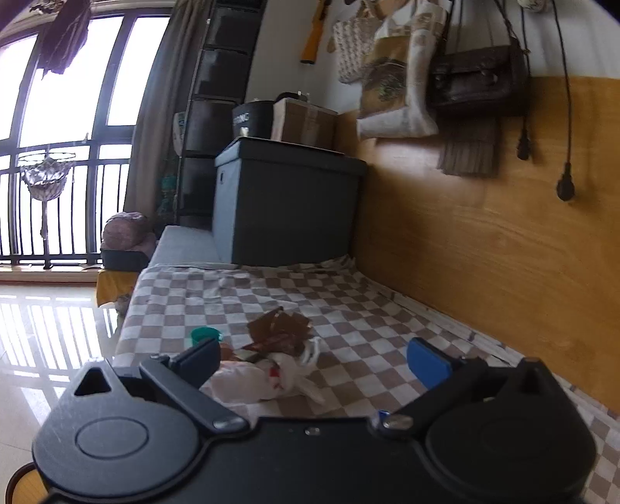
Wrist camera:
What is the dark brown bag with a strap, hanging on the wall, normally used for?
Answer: It is used for carrying personal belongings.
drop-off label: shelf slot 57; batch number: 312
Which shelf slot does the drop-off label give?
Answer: Shelf slot 57
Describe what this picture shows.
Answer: A gripper reaches over a checkered cloth with a plastic bag and other small items on it, in a room with a large window, a big grey box and bags hanging on the wall.
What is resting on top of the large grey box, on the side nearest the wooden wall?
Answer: A brown cardboard box
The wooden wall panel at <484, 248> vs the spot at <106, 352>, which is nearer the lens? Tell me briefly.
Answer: the wooden wall panel at <484, 248>
